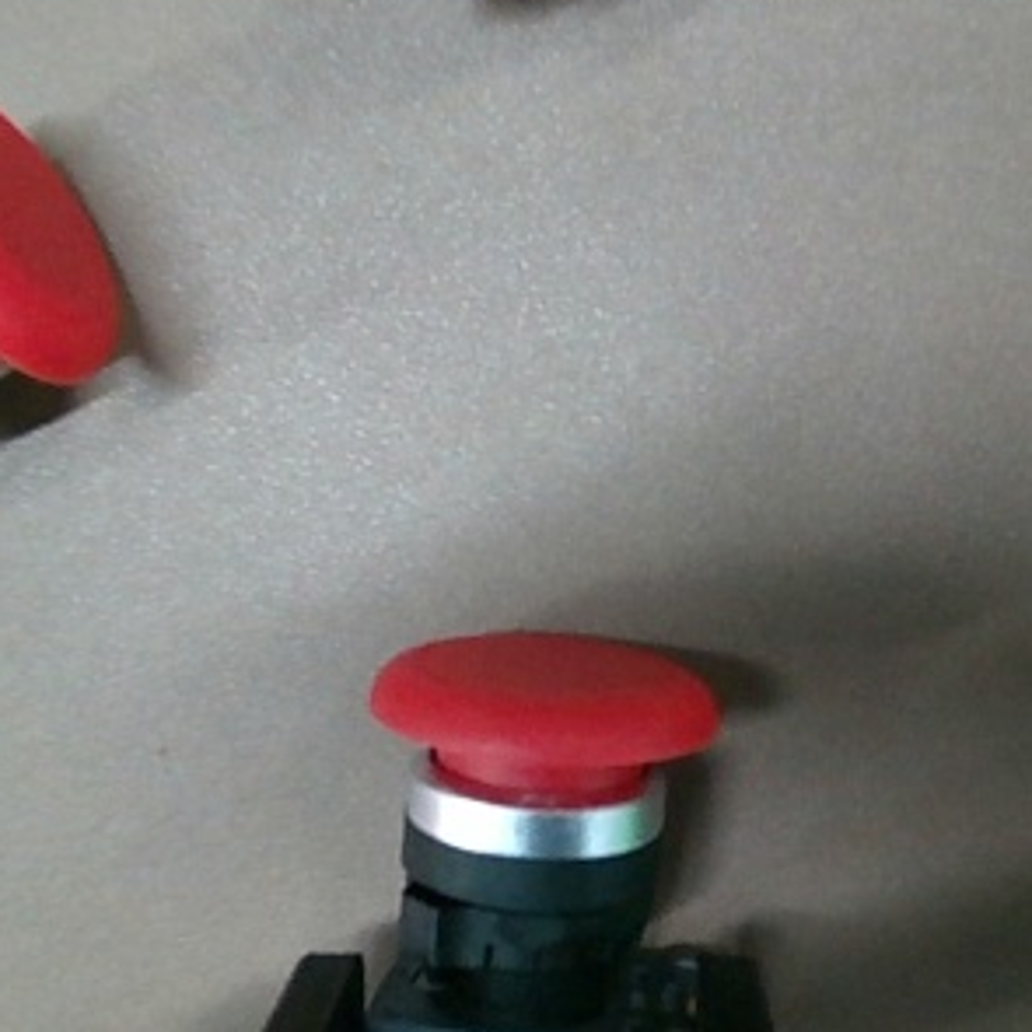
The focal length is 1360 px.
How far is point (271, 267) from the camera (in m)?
0.17
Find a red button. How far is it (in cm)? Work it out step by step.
Location: (533, 718)
Endpoints: (379, 720), (718, 720)
Size in the image = 718 - 379 = 339 px
Real size: about 3.7 cm
Distance = focal length * real size / size in the image = 1360 * 3.7 / 339 = 14.8 cm
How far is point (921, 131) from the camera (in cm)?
16.6
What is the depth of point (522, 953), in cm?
14.4
